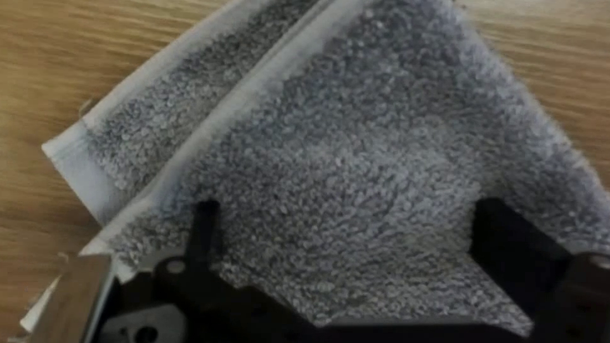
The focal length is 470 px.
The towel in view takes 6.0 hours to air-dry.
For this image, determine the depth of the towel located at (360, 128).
153 mm
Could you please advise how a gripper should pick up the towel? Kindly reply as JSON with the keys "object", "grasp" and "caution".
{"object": "towel", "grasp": "pinch the fabric firmly between the fingers and lift slowly", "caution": "the cloth is soft and may sag or shift when lifted"}
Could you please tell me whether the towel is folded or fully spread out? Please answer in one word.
Folded
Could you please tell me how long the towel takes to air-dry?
6.0 hours
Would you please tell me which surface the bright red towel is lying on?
The towel is grey, not red; it's on a wood-grain surface.
